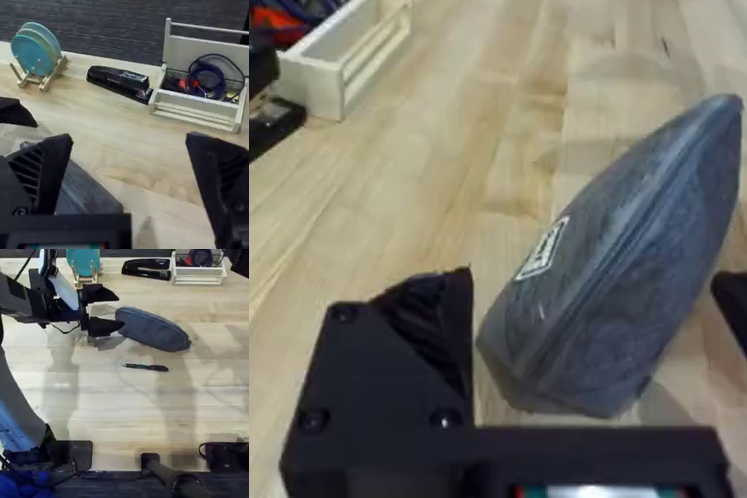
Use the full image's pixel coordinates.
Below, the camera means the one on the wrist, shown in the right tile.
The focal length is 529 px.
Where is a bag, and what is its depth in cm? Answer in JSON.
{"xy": [617, 309], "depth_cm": 20.5}
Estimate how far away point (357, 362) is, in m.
0.150
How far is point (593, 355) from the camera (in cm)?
20.4
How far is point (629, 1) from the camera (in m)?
0.702
